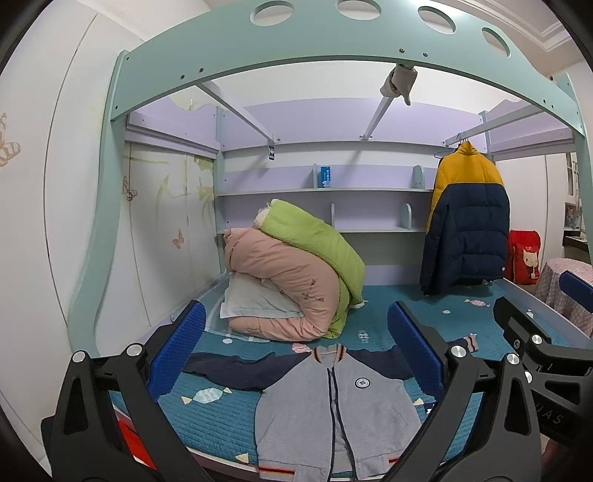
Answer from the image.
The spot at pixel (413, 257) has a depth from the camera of 1.347 m.
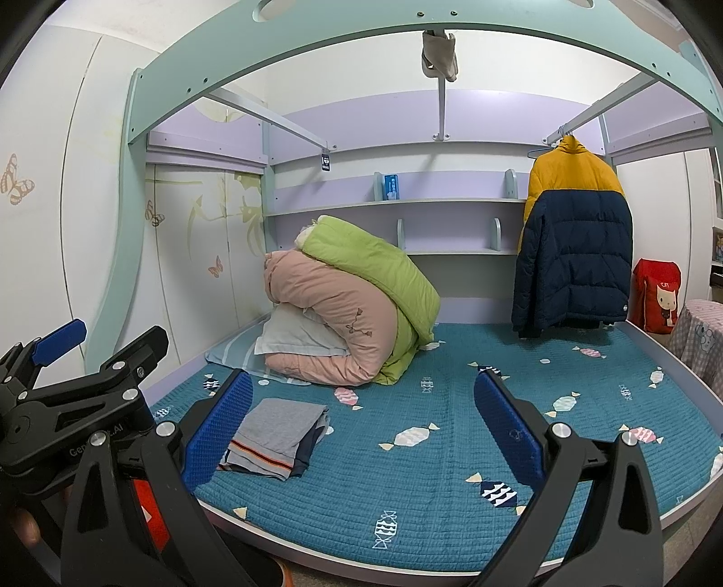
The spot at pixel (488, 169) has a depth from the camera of 1.150 m.
